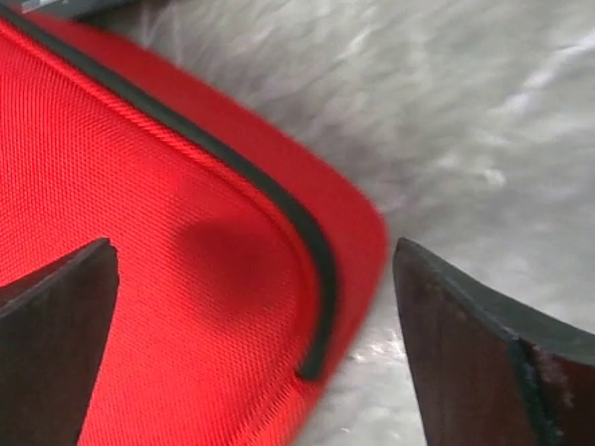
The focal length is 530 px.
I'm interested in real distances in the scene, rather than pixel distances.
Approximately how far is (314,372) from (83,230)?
0.296 feet

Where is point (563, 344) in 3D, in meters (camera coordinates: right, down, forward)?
(0.039, 0.018, 0.080)

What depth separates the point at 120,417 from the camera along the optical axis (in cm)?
18.0

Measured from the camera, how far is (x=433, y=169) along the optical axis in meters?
0.231

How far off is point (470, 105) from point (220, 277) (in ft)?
0.428

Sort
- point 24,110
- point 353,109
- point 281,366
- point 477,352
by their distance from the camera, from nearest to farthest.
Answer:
point 477,352, point 281,366, point 24,110, point 353,109

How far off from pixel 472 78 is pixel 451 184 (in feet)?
0.149

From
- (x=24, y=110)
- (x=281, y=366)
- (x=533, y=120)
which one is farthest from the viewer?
(x=533, y=120)

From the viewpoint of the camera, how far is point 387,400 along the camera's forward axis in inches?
9.95

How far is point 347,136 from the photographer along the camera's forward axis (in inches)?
9.53

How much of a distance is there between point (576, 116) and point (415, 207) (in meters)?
0.073

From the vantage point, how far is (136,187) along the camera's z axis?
17.2 cm

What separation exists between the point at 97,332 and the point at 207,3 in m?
0.186

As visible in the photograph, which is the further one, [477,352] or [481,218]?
[481,218]

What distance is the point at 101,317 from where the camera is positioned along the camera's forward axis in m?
0.136

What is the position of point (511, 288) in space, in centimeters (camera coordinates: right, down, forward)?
(8.9, 2.7, 22.7)

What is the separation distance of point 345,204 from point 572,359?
0.141m

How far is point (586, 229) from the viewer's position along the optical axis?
0.703ft

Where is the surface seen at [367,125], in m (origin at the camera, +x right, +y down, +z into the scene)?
(0.031, -0.044, 0.239)

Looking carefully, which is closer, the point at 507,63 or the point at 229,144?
the point at 229,144

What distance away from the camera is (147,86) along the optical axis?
0.642 ft

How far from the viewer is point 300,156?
0.225 meters

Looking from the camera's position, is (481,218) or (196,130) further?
(481,218)
